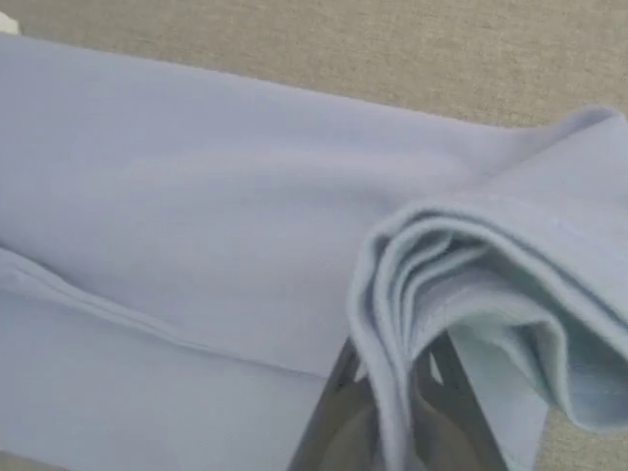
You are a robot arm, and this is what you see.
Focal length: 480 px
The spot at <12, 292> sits 7.9 inches from the camera.
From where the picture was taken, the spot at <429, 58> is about 7.6 inches away.
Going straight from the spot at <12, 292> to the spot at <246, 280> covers 3.7 inches.
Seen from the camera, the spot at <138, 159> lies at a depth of 7.8 inches.
